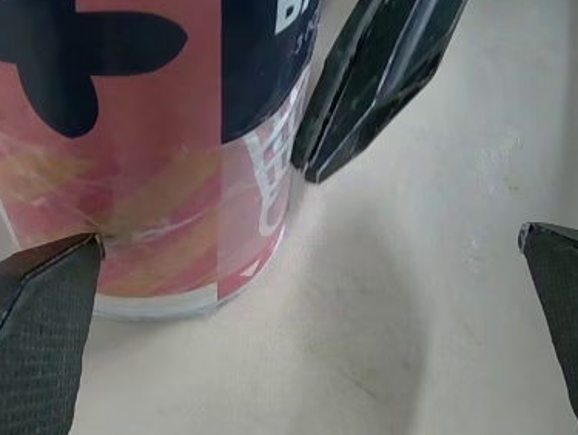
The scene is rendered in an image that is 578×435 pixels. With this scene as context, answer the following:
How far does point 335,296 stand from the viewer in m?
0.143

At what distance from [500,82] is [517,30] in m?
0.031

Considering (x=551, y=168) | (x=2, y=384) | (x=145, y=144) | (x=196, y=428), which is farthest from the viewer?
(x=551, y=168)

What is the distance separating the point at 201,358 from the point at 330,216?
1.93 inches

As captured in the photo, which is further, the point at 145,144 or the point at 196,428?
the point at 196,428

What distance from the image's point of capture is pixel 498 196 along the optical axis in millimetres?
164

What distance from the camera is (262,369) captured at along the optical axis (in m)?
0.132

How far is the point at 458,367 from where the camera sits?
13.4 cm

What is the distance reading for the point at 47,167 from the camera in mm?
89

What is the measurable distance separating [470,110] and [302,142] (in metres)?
0.088

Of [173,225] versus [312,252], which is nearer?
[173,225]

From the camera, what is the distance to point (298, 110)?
11.3 centimetres

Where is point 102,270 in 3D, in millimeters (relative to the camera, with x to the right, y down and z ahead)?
(-35, 10, 115)

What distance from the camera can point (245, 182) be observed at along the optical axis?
0.107 metres

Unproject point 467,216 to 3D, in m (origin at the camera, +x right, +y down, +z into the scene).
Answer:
(0.047, 0.000, 0.159)

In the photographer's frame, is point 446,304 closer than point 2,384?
No

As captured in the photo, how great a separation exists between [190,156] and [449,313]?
0.078 meters

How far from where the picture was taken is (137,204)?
0.322 feet

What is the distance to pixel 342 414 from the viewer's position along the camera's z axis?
0.417 feet

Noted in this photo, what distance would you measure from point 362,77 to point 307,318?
0.186ft

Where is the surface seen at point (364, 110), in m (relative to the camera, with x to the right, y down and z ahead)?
(0.014, -0.019, 0.110)

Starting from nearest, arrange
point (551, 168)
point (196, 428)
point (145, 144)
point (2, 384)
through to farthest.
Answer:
point (2, 384) < point (145, 144) < point (196, 428) < point (551, 168)
